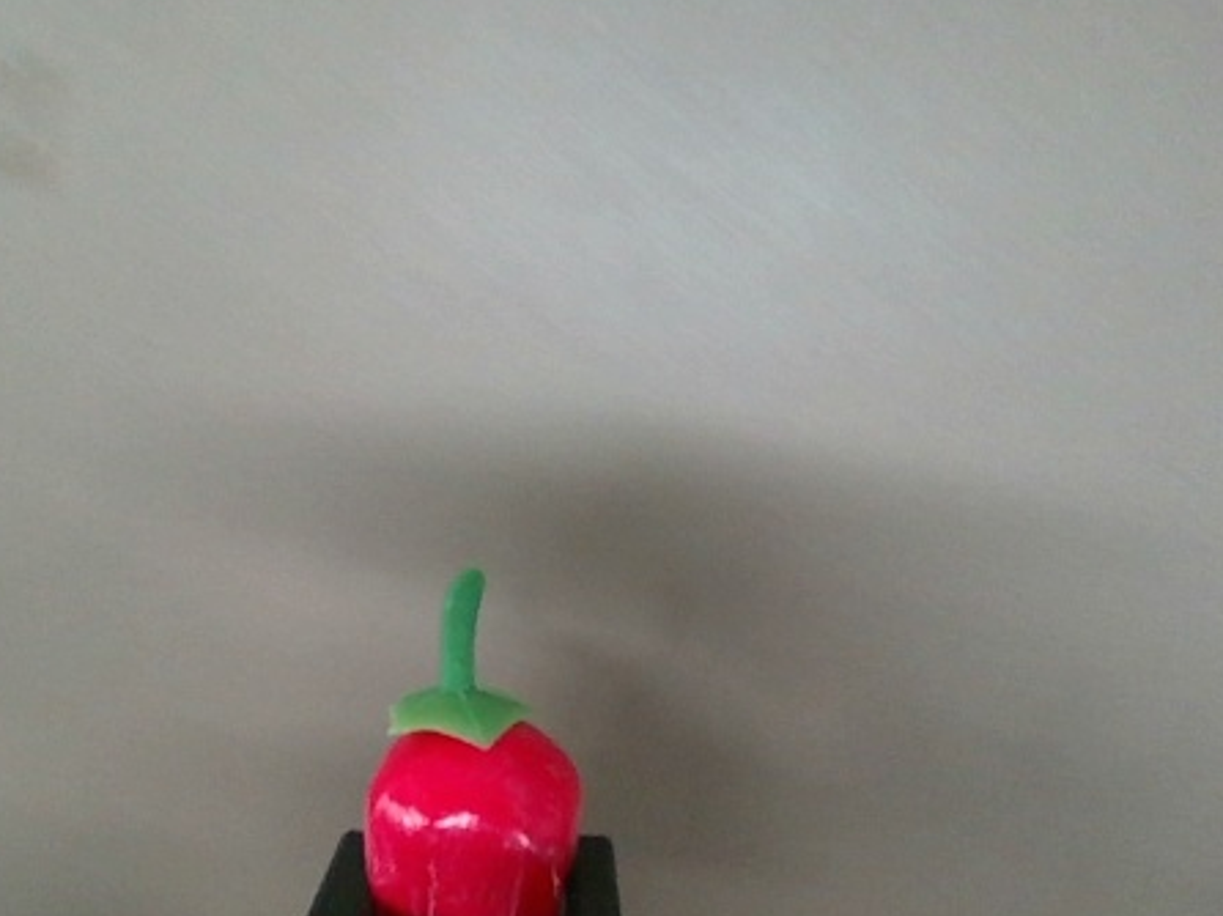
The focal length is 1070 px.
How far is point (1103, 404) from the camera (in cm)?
22.8
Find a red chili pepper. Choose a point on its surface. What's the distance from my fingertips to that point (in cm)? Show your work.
Where the fingertips would meet: at (473, 896), depth ≈ 16.4 cm
Red chili pepper: at (473, 799), depth ≈ 14.2 cm
Ahead = object depth − fingertip depth = 14.2 − 16.4 = -2.2 cm
Right of the fingertips ≈ 0.1 cm
Down from the fingertips ≈ -2.2 cm
Total distance = √(ahead² + right² + down²) = √((-2.2)² + 0.1² + (-2.2)²) = 3.1 cm
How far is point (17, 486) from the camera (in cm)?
25.8
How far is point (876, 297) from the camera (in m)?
0.229
